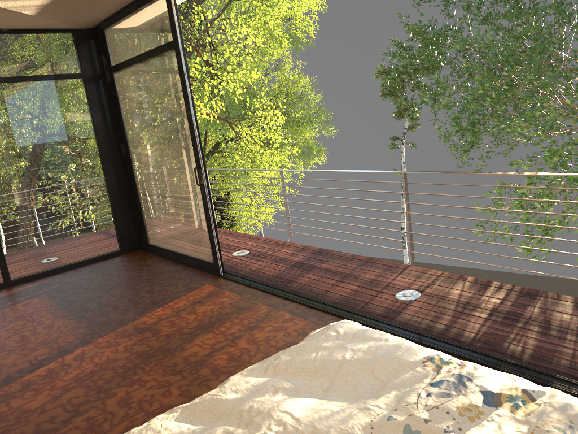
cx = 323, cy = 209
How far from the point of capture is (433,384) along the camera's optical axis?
1.34 m

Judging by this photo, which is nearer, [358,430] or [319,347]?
[358,430]

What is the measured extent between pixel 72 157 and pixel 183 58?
2.08 m

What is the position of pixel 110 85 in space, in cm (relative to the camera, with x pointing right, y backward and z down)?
(-232, -543, -135)

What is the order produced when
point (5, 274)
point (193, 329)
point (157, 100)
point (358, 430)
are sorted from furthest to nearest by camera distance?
point (5, 274) > point (157, 100) > point (193, 329) > point (358, 430)

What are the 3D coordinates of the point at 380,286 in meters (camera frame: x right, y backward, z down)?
(0.42, -3.71, 0.57)

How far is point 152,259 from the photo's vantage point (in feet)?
17.6

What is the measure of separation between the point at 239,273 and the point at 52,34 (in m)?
3.18

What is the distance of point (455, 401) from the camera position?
1244 millimetres

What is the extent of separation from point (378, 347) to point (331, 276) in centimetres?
249

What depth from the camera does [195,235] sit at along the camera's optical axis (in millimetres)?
4654

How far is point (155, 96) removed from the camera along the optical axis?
461cm

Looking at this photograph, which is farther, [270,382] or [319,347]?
[319,347]

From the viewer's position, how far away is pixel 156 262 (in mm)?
5214

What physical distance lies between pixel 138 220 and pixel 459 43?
4956 millimetres

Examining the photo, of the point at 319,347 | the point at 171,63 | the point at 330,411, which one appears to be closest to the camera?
the point at 330,411

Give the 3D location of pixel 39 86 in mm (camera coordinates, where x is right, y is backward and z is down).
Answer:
(-2889, -5075, -1253)

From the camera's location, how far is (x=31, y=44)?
5000mm

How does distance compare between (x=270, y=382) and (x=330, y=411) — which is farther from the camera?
(x=270, y=382)

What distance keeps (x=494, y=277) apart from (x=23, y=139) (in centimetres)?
2674

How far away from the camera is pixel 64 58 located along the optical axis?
17.1 ft

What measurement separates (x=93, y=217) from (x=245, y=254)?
185cm

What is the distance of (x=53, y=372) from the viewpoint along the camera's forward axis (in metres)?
3.03
